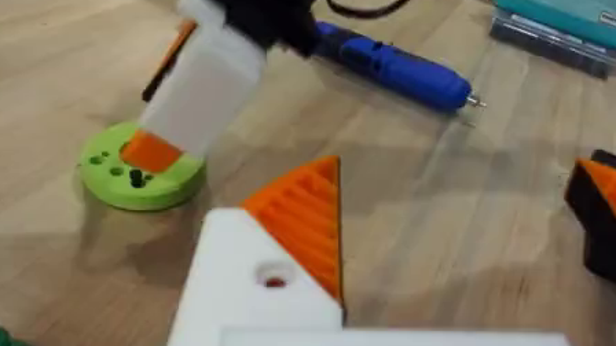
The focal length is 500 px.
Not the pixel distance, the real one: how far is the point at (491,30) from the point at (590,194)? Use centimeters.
66.8 cm.

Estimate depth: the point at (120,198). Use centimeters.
35.6 cm.

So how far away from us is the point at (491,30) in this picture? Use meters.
0.754 m.

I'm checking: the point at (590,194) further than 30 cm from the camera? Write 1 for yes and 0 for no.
0

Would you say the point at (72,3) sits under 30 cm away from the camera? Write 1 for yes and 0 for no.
0

